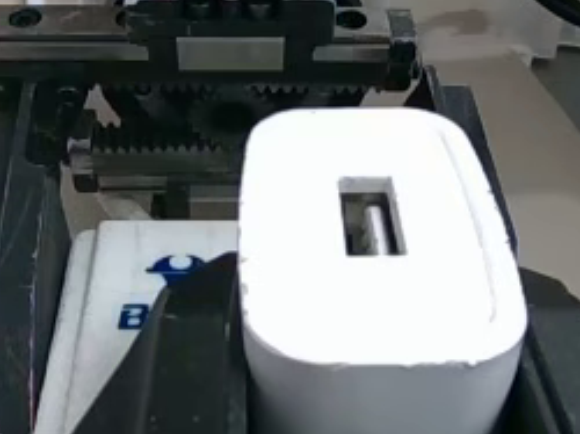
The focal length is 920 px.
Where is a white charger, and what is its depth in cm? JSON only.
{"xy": [372, 374], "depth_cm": 6.8}
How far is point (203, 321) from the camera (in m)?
0.080
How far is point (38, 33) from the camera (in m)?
0.156
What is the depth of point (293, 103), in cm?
16.1
